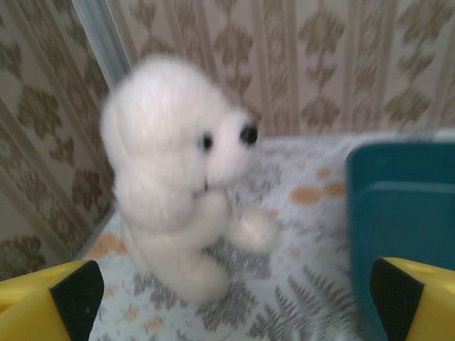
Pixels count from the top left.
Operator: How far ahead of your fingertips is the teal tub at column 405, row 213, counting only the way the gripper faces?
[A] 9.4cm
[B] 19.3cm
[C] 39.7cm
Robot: B
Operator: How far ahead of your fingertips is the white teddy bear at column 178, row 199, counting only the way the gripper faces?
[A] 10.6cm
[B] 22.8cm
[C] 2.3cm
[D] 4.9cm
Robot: A
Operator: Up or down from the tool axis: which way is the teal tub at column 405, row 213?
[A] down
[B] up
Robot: A
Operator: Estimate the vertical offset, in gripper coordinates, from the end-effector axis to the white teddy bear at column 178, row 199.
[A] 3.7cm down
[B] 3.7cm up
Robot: A
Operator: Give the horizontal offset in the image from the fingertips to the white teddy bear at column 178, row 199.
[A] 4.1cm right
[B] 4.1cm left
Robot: B
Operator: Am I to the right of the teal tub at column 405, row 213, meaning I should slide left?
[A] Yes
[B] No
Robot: B
